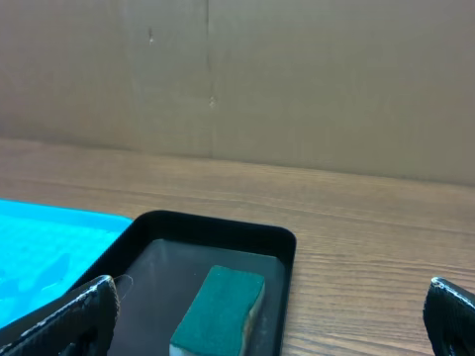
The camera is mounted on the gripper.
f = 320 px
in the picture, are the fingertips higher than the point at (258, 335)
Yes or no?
yes
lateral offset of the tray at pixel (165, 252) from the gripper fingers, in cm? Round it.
12 to the left
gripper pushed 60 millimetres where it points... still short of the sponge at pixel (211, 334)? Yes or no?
yes
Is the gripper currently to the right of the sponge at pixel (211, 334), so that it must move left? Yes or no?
yes
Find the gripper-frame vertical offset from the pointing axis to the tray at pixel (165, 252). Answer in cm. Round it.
17 down
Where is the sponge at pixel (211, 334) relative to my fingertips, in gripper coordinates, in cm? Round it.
5 to the left, 15 down, 10 forward
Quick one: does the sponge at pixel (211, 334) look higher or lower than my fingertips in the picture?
lower
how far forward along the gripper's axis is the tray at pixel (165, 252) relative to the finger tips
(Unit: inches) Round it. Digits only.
9
